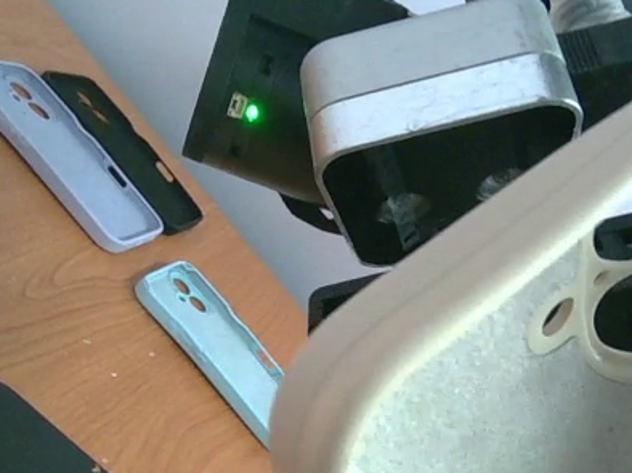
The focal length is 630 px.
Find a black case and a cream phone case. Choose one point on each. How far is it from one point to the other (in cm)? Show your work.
Black case: pixel (82, 95), depth ≈ 49.9 cm
Cream phone case: pixel (464, 388), depth ≈ 9.5 cm
Difference across the image ≈ 32.4 cm
Depth difference = 49.9 - 9.5 = 40.4 cm
Straight-line distance = √(difference across the image² + depth difference²) = √(32.4² + 40.4²) = 51.8 cm
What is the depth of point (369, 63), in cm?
10.2
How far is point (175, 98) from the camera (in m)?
0.65
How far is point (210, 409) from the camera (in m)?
0.41
